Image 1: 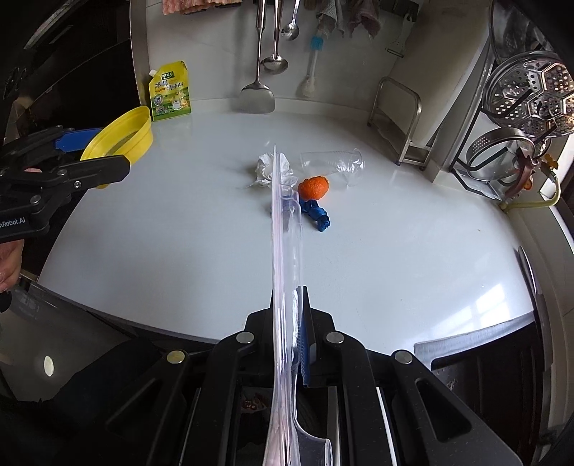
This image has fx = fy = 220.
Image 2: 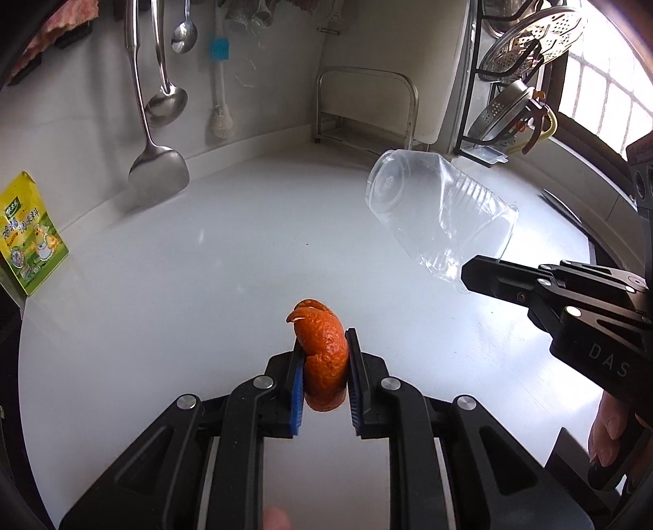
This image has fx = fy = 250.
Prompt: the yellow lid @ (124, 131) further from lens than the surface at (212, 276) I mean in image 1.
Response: nope

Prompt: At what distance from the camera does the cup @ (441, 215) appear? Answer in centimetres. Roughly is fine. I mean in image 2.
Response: 13 cm

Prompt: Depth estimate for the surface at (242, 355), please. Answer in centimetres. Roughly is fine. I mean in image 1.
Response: 7 cm

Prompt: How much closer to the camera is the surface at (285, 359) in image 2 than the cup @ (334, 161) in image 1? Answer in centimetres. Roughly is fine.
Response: 21 cm

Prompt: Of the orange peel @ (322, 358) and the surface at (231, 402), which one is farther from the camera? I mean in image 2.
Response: the orange peel @ (322, 358)

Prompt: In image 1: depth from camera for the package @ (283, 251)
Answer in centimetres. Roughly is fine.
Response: 9 cm

